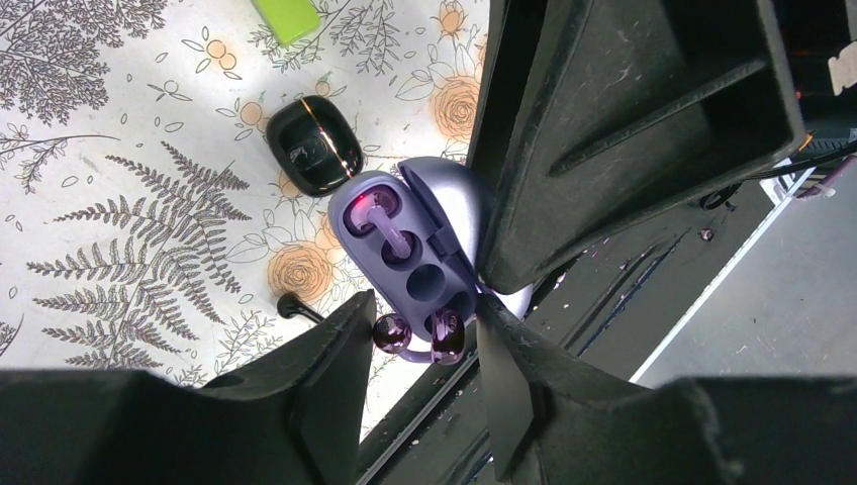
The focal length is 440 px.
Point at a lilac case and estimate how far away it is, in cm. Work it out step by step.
Location: (426, 283)
Edge pixels: (362, 173), (436, 310)
Apparent size = sqrt((436 - 362)**2 + (310 - 173)**2) = 156 px
Actual size ~ 4.7 cm
Distance from the camera = focal length * actual size / apparent size = 440 * 4.7 / 156 = 13.3 cm
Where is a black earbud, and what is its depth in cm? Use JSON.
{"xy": [290, 305], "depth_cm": 26.0}
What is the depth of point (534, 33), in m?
0.12
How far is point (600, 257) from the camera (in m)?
0.34
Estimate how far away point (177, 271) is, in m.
0.25
